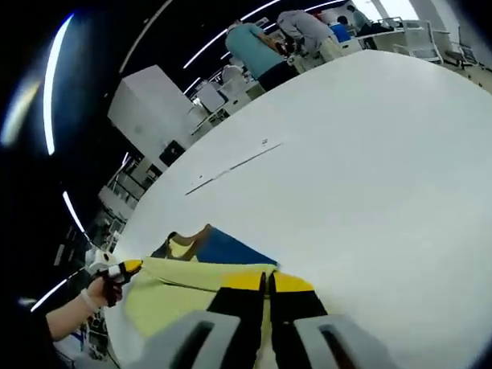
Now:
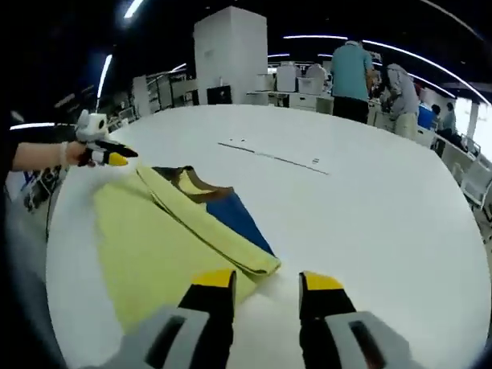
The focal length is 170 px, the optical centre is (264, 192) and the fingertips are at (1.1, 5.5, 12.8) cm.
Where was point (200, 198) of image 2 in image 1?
[190, 253]
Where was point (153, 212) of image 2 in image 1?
[165, 292]
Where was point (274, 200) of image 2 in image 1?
[247, 207]
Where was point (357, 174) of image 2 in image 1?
[307, 121]
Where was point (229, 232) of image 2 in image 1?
[223, 268]
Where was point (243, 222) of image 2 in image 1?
[231, 249]
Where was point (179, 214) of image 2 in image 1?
[181, 279]
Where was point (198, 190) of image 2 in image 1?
[186, 247]
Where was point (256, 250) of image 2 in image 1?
[250, 268]
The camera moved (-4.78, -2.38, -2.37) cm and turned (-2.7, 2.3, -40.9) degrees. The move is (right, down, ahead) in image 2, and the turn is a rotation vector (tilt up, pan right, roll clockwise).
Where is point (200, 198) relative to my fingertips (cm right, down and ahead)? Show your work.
In image 1: (190, 253)
Lens distortion: too large to triangulate
Depth by eye ≈ 23.1 cm
Right of the camera ≈ -9.2 cm
Down from the camera ≈ 0.9 cm
From the fingertips = (right, down, depth) - fingertips = (-9.2, 0.9, 23.1) - (1.1, 5.5, 12.8) = (-10.3, -4.6, 10.3) cm
Between the fingers? no
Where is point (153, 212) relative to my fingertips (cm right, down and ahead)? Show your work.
In image 1: (165, 292)
Lens distortion: too large to triangulate
Depth by eye ≈ 20.8 cm
Right of the camera ≈ -16.3 cm
Down from the camera ≈ 3.0 cm
From the fingertips = (right, down, depth) - fingertips = (-16.3, 3.0, 20.8) - (1.1, 5.5, 12.8) = (-17.4, -2.5, 8.0) cm
Between the fingers? no
